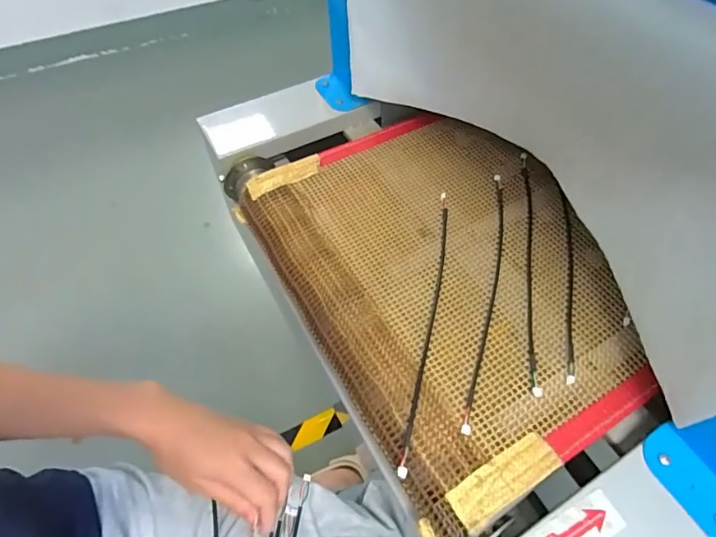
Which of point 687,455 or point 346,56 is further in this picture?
point 346,56

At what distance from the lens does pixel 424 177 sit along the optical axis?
0.523m

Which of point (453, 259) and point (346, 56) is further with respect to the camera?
point (346, 56)

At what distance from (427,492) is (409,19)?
0.398 meters

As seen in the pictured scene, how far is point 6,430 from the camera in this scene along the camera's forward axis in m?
0.367

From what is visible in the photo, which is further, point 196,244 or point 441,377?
point 196,244

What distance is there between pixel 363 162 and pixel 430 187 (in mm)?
85

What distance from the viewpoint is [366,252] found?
0.468m

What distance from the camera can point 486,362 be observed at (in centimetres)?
39.9

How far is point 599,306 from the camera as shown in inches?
16.88

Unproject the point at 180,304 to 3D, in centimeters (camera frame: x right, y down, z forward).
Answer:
(-96.4, 19.2, 261.8)

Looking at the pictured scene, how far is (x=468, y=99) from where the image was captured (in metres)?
0.462

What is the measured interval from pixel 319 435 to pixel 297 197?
641mm

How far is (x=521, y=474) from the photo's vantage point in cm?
34.4

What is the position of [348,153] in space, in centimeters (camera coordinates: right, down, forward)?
(-1.1, -13.7, 55.6)

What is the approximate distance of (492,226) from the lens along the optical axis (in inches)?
19.18

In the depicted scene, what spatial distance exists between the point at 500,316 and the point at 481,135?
23.7cm

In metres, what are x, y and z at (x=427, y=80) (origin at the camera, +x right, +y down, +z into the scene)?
(0.072, -0.194, 0.477)

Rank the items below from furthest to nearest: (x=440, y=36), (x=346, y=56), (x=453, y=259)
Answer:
1. (x=346, y=56)
2. (x=453, y=259)
3. (x=440, y=36)

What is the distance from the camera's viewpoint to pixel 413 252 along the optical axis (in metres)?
0.465

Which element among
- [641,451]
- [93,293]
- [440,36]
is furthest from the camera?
[93,293]

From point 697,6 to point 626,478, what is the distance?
0.294 m

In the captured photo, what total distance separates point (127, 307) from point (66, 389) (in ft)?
7.947
